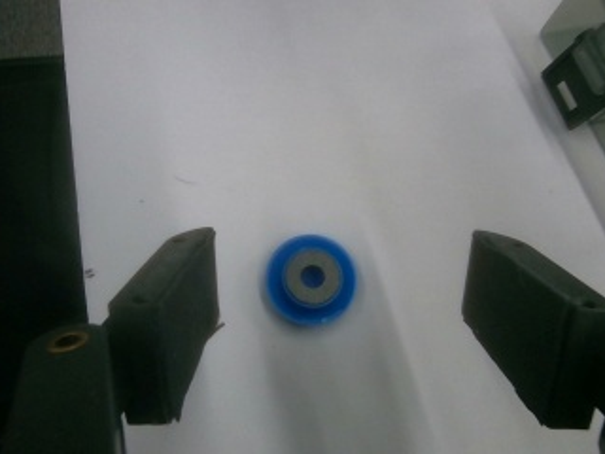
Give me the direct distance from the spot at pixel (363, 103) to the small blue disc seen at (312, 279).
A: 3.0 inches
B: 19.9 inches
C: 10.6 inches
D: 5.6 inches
A
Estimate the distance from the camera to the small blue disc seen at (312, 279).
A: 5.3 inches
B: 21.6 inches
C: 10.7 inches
A
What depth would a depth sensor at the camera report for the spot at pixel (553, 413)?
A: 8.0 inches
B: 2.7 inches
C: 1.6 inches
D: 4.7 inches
B
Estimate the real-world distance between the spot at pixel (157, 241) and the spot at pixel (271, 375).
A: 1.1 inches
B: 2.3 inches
B
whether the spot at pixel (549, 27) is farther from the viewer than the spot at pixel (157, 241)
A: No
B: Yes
B
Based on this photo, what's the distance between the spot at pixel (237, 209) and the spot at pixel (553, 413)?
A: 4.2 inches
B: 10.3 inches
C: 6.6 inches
A
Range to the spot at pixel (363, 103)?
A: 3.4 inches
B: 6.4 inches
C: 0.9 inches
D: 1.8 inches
B
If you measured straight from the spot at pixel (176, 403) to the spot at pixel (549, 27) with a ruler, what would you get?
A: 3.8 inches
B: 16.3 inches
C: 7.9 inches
C
